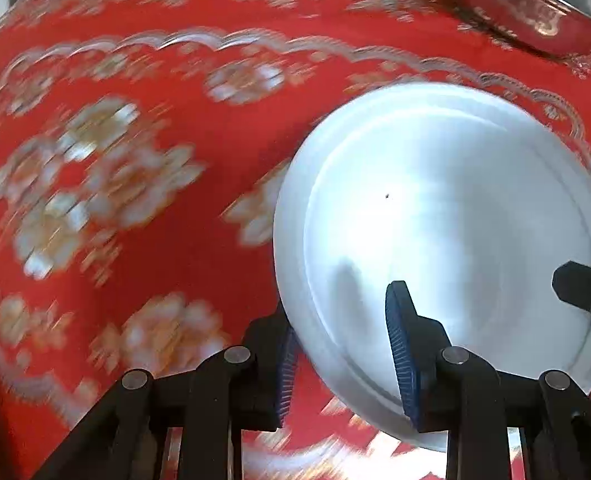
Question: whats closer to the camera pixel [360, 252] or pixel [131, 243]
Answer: pixel [360, 252]

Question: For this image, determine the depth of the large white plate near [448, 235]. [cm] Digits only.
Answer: 14.7

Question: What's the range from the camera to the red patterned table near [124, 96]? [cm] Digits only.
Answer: 20.8

